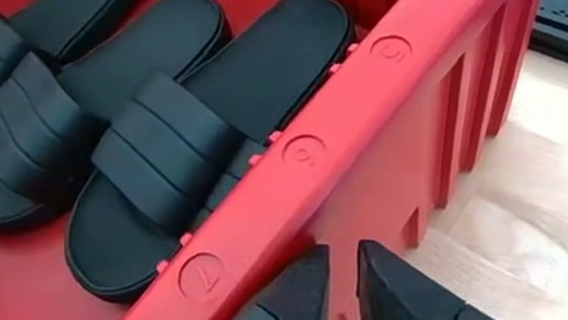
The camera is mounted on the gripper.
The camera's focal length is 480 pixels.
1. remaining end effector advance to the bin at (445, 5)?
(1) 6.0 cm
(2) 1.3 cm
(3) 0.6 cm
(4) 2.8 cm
4
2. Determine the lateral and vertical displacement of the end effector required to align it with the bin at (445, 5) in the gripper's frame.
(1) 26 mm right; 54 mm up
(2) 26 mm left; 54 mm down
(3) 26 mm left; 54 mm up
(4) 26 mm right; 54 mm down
1
